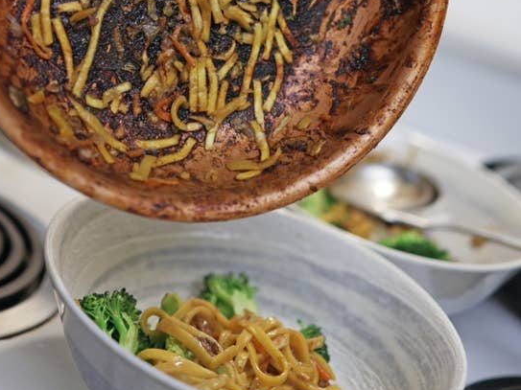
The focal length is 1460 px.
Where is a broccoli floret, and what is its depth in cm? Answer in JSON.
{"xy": [415, 244], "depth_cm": 97.6}
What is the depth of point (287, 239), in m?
0.873
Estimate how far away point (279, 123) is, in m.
0.825
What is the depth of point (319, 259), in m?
0.862
